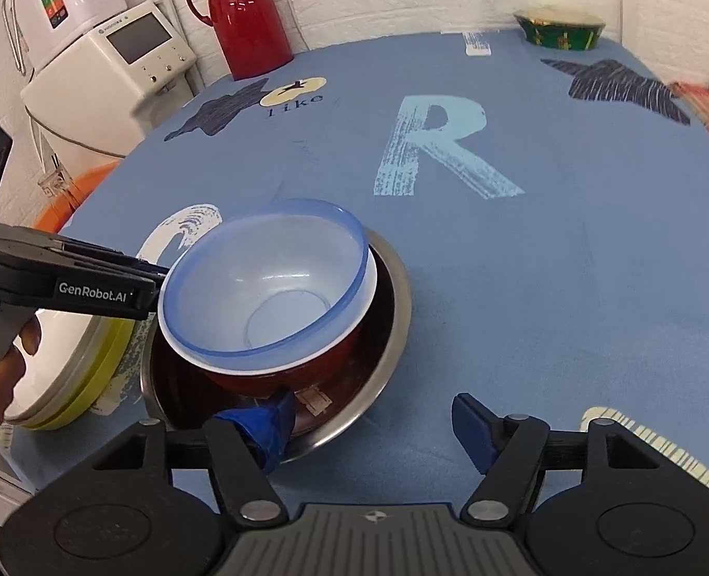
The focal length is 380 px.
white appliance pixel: (118, 79)
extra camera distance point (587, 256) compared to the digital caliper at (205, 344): not visible
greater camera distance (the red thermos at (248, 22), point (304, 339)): the red thermos at (248, 22)
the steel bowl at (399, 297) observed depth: 0.15 m
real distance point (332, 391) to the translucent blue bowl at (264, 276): 0.07 m
